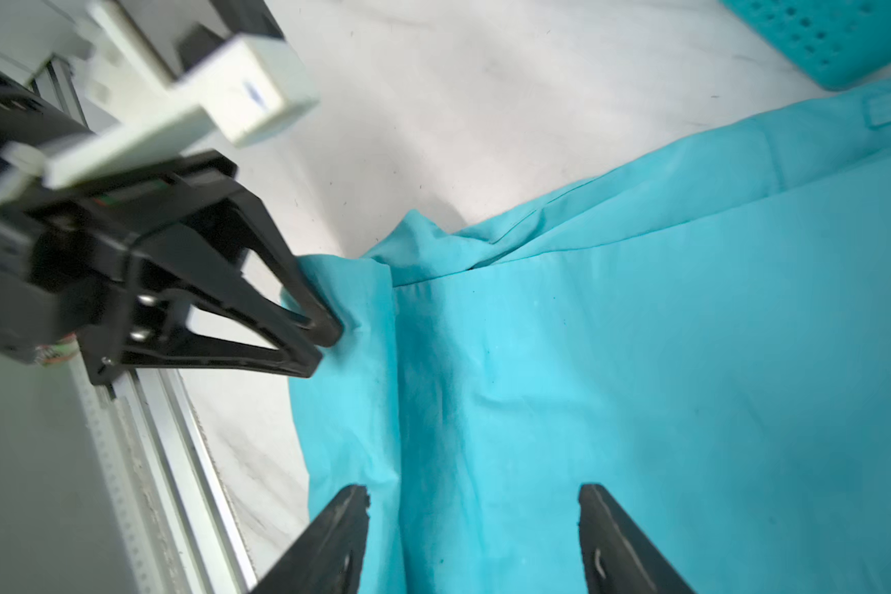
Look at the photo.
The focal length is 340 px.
> how much left or right till im lined up with the cloth at pixel <698, 334>
Roughly is fine. Use a full sentence.
For the fingers to line up with the cloth at pixel <698, 334>, the hand should shift 13 cm to the right.
> How far forward must the end effector still travel before its fingertips draw level with the cloth at pixel <698, 334>? Roughly is fine. Use a full sentence.
The along-axis distance from the fingertips to the cloth at pixel <698, 334> works out to 11 cm.
